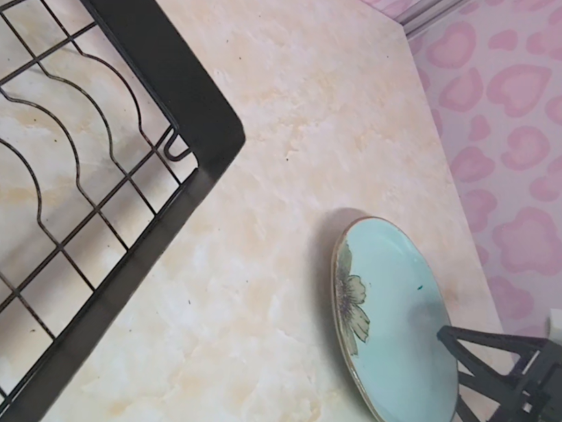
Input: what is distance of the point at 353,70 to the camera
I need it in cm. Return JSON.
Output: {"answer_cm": 65.7}
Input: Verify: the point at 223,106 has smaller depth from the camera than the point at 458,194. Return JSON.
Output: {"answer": true}
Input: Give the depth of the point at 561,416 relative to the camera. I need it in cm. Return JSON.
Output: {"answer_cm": 42.8}
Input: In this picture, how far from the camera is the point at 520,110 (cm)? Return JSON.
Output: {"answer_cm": 80.5}
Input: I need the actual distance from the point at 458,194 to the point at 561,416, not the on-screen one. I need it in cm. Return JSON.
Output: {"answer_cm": 39.3}
